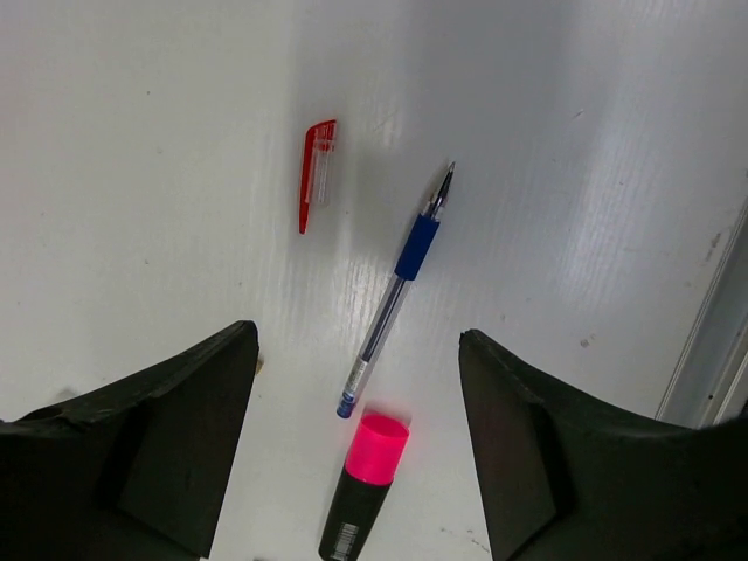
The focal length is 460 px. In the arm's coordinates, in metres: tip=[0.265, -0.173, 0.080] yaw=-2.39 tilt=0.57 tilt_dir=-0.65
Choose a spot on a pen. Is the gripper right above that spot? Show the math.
Pen: at (424, 228)
Spot straight below the gripper: (378, 273)
Gap right in the picture ≈ 0.020 m
Gap up in the picture ≈ 0.023 m
Picture right, in the arm's axes = (cos(yaw), sin(yaw)) = (cos(-2.39), sin(-2.39)) = (-0.731, -0.683)
Picture up, in the arm's axes = (-sin(yaw), cos(yaw)) = (0.683, -0.731)
Move = gap right × picture right + gap up × picture up = 0.020 × (-0.731, -0.683) + 0.023 × (0.683, -0.731) = (0.001, -0.030) m
Goal = tip + move = (0.265, -0.173) + (0.001, -0.030) = (0.266, -0.203) m
Length of the move = √(0.001² + (-0.030)²) = 0.030 m
Lined up (within 0.02 m)? 0.030 ≥ 0.02, so no
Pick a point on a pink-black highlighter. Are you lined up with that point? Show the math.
Pink-black highlighter: at (380, 438)
Spot straight below the gripper: (378, 273)
Gap right in the picture ≈ 0.003 m
Gap up in the picture ≈ -0.083 m
Picture right, in the arm's axes = (cos(yaw), sin(yaw)) = (cos(-2.39), sin(-2.39)) = (-0.731, -0.683)
Picture up, in the arm's axes = (-sin(yaw), cos(yaw)) = (0.683, -0.731)
Move = gap right × picture right + gap up × picture up = 0.003 × (-0.731, -0.683) + (-0.083) × (0.683, -0.731) = (-0.059, 0.059) m
Goal = tip + move = (0.265, -0.173) + (-0.059, 0.059) = (0.206, -0.114) m
Length of the move = √((-0.059)² + 0.059²) = 0.083 m
Lined up (within 0.02 m)? 0.083 ≥ 0.02, so no
